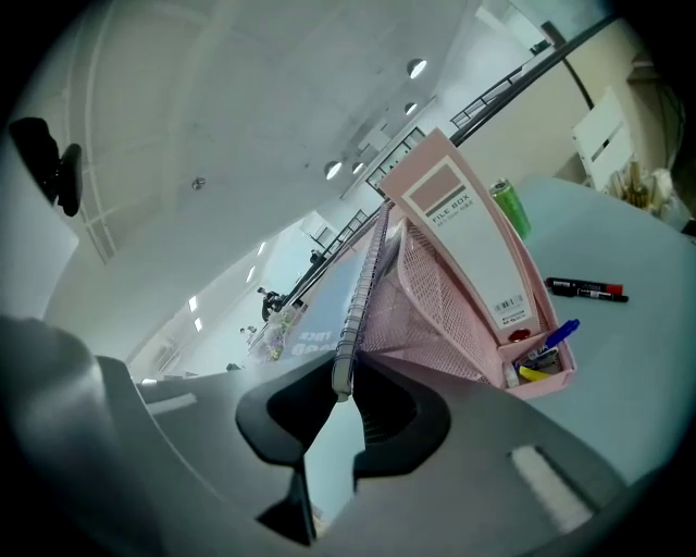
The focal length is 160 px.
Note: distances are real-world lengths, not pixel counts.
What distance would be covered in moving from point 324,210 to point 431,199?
5.920 metres

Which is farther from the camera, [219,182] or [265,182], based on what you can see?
[265,182]

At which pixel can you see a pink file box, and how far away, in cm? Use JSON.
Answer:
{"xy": [457, 213], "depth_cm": 10.2}

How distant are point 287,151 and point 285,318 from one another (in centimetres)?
405.6

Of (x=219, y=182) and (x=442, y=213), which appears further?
(x=219, y=182)

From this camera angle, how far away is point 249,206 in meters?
2.865

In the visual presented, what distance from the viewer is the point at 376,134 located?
451.5cm

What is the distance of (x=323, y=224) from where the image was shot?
17.583ft

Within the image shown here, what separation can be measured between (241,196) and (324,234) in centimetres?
297.4

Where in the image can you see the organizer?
(434, 288)

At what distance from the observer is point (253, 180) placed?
2965 mm

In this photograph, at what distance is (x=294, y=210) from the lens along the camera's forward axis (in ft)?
12.884

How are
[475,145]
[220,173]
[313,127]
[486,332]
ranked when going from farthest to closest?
[313,127]
[220,173]
[475,145]
[486,332]

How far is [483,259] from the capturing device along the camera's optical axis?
4.46 inches

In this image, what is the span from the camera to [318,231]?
541.4cm

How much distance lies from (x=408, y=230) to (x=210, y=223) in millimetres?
3280

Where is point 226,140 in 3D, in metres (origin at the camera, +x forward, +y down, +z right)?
(1.848, -2.122, -1.974)

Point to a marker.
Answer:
(589, 286)

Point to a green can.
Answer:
[510, 207]

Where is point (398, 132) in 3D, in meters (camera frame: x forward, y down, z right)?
(4.710, -5.030, 1.765)

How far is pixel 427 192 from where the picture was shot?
101 mm

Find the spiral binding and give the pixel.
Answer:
[359, 300]
